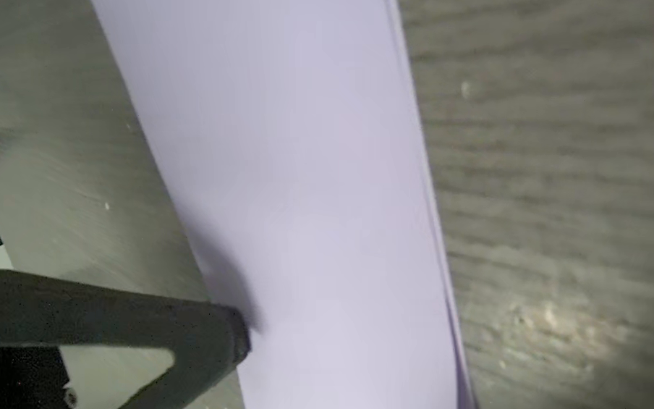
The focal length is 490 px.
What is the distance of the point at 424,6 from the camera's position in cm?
6.8

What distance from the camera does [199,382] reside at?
132mm

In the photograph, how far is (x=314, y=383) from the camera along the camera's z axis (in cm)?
12.2

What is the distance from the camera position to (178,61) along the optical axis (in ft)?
0.400

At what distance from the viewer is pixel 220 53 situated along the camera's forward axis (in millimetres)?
104

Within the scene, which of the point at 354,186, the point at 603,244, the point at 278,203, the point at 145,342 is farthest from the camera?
the point at 145,342

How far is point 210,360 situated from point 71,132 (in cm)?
13.1

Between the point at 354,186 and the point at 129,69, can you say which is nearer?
the point at 354,186

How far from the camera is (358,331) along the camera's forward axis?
0.328 feet

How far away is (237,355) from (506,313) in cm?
8.7

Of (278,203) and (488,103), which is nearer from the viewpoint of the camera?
(488,103)

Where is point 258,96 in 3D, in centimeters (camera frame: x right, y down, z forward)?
(-1.2, -1.8, 9.8)

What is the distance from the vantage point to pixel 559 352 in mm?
64

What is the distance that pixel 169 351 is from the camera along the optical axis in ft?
0.432

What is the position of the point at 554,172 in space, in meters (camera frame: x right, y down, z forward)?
(0.029, -0.004, 0.059)

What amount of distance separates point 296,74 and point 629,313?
63mm

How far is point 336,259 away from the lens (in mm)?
98

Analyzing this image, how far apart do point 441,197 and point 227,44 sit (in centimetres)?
5.1

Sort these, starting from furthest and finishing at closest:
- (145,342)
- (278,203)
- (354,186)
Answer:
1. (145,342)
2. (278,203)
3. (354,186)

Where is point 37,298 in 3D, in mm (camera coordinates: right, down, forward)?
(-65, 21, 127)

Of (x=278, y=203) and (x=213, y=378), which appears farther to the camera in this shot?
(x=213, y=378)

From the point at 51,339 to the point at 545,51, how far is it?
122 mm
